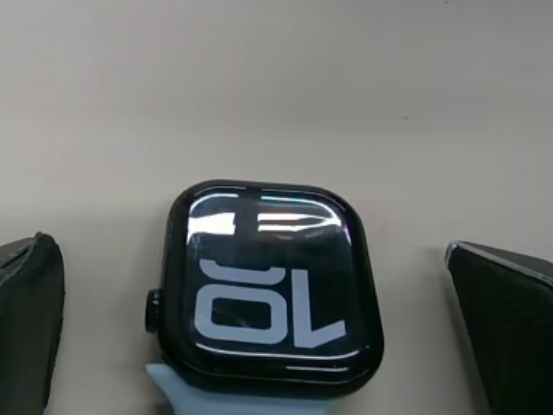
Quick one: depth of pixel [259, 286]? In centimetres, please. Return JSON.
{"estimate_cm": 9.3}

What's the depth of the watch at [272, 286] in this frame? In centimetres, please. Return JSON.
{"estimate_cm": 9.4}

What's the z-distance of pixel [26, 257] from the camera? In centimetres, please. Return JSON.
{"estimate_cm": 8.2}

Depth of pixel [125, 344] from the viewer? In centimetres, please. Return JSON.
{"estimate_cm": 9.5}

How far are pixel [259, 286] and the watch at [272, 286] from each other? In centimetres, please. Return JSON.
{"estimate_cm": 0.2}

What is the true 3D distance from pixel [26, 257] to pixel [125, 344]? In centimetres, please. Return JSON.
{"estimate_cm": 2.3}

